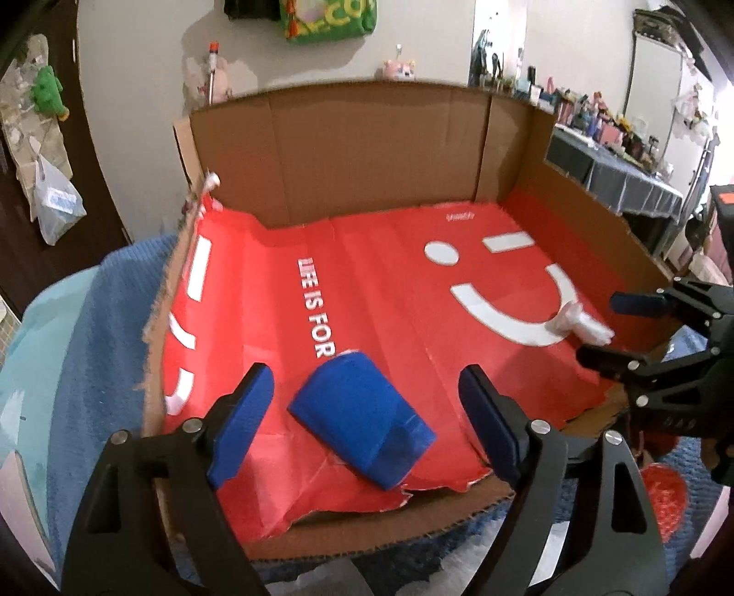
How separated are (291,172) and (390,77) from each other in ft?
3.118

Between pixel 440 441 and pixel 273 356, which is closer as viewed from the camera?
pixel 440 441

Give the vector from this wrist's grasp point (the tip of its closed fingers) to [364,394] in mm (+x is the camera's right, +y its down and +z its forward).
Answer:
(0, 20, 15)

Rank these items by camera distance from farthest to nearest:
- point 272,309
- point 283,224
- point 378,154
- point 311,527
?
1. point 283,224
2. point 378,154
3. point 272,309
4. point 311,527

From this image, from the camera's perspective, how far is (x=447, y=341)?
18.2 cm

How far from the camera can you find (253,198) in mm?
236

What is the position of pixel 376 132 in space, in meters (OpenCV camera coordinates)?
(0.011, -0.143, 0.225)

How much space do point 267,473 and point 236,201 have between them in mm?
220

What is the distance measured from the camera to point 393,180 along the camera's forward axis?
0.266 m

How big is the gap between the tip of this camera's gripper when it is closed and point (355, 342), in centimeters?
5.2

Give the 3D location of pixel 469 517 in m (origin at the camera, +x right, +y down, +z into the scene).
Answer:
(0.042, 0.089, 0.080)

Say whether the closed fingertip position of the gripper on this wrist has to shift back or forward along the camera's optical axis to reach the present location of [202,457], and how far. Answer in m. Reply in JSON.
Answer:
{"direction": "back", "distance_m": 0.072}

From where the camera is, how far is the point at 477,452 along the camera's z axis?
0.418 feet

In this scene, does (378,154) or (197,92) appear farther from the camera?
(197,92)

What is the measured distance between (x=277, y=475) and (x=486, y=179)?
0.335 m

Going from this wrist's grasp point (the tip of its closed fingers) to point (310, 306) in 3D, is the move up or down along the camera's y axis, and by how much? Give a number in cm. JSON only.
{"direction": "up", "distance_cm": 2.4}

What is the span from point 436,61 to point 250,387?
130.0 cm

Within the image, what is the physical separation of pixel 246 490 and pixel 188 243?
0.499 feet

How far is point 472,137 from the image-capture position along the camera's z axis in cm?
24.7

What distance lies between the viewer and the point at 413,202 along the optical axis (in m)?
0.290

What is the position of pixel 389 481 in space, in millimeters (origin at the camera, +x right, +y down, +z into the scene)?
(12, 91, 114)

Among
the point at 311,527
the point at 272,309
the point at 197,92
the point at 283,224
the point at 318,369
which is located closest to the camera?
the point at 311,527

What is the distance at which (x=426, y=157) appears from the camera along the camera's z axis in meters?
0.255

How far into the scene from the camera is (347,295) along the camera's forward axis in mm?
211

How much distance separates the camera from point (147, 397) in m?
0.086

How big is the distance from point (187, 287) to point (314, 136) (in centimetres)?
15.8

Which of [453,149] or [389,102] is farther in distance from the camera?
[453,149]
